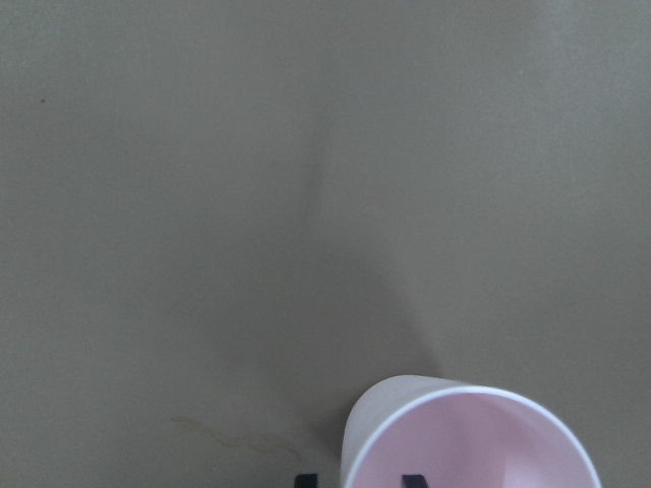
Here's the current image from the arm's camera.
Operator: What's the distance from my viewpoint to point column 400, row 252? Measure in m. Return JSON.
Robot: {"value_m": 0.222}
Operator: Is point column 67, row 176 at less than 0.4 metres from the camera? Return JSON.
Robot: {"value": true}
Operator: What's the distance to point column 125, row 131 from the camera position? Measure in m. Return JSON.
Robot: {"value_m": 0.219}
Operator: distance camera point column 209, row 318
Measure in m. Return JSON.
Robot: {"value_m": 0.213}
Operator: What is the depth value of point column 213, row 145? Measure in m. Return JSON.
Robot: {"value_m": 0.221}
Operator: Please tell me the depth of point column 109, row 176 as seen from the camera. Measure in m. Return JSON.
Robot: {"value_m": 0.216}
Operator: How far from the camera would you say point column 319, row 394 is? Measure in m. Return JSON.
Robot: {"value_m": 0.213}
